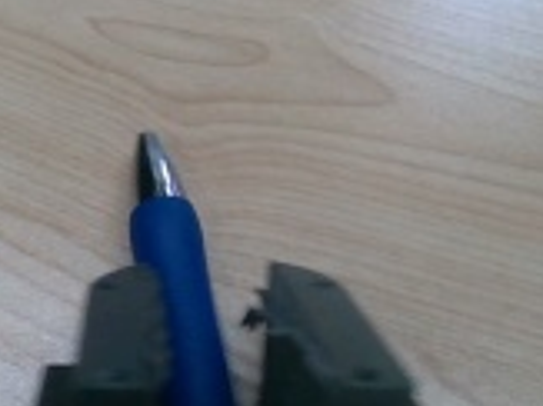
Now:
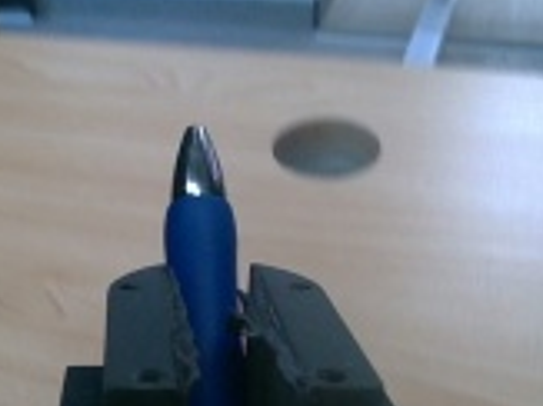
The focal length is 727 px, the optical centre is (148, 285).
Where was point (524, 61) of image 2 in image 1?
out of view
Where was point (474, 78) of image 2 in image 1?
out of view
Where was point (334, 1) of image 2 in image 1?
out of view
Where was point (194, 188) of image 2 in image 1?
moved
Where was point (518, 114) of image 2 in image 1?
out of view
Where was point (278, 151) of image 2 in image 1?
out of view
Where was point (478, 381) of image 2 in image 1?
out of view
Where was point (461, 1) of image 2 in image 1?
out of view
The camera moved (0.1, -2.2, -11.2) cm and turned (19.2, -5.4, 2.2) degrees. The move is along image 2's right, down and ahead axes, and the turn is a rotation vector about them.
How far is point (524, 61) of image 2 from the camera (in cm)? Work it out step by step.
Same point in image 1: out of view, so can't triangulate
Estimated depth ≈ 148.4 cm
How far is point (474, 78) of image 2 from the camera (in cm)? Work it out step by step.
Same point in image 1: out of view, so can't triangulate
Estimated depth ≈ 36.9 cm
